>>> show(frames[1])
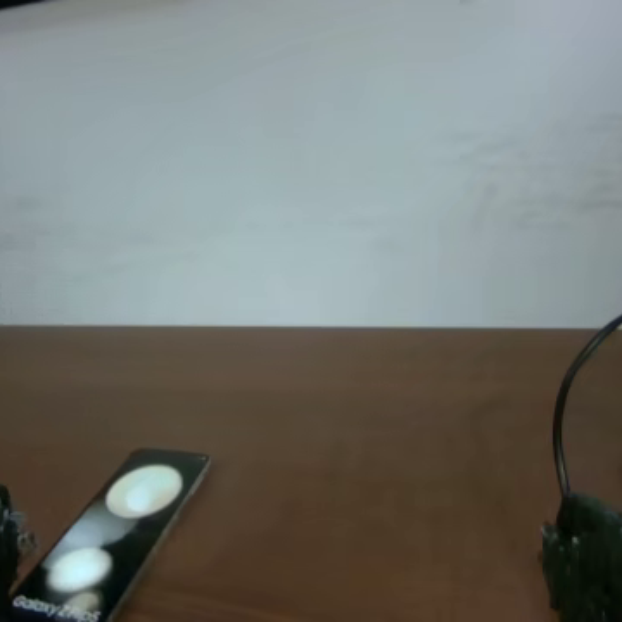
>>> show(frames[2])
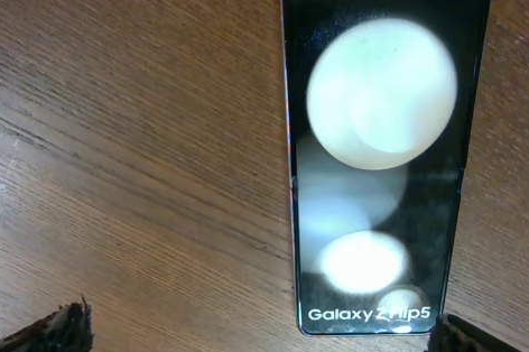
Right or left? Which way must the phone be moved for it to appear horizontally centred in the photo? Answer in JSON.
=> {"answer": "left"}
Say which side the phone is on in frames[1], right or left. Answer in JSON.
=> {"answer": "left"}
